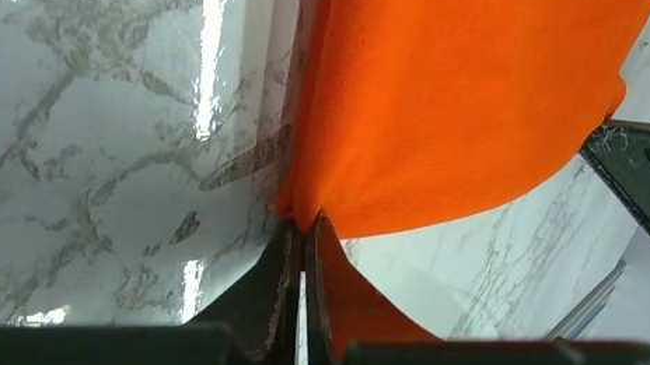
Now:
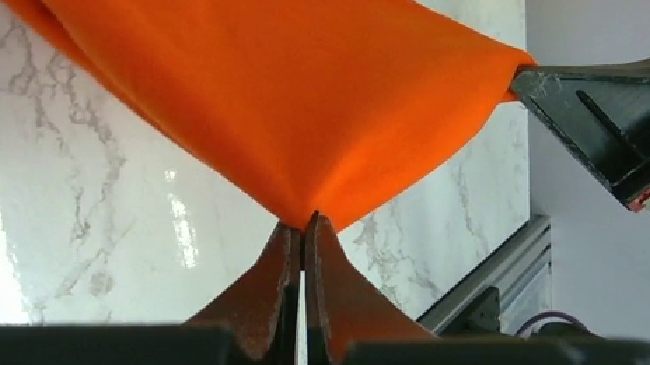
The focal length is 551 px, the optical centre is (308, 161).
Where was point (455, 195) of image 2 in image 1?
[582, 260]
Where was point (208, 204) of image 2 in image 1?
hidden
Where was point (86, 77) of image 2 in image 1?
hidden
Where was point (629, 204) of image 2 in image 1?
moved
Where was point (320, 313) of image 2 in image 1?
on the gripper
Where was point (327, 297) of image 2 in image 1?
on the gripper
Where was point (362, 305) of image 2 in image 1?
on the gripper
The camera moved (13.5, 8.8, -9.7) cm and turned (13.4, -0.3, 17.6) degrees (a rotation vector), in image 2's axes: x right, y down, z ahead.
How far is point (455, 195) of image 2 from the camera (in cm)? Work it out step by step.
Match in image 1: (582, 260)
Lens distortion: small
Without the rotation = (582, 260) rotated by (-13.4, 0.3, -17.6) degrees = (639, 303)
Disparity in x = 639 - 455 = 184 px
Pixels from centre = 639 - 308 = 331 px
Depth = (focal length * move right - pixels from centre * move ahead) / disparity = (551 * 13.5 - 331 * (-9.7)) / 184 = (7438.5 - (-3210.7)) / 184 = 10649.2 / 184 = 57.9 cm
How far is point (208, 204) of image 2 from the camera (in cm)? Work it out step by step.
Match in image 1: hidden, so can't triangulate
Depth by eye: about 32.6 cm
